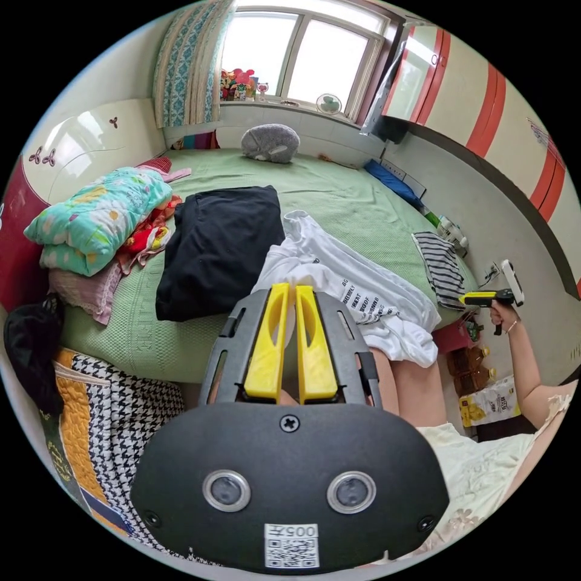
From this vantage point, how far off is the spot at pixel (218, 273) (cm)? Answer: 34.1 cm
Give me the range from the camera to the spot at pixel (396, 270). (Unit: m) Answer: 0.652 m
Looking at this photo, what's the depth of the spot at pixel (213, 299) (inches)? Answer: 12.8 in
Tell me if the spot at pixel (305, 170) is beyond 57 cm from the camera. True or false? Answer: true
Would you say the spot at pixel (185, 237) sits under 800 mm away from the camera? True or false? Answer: true
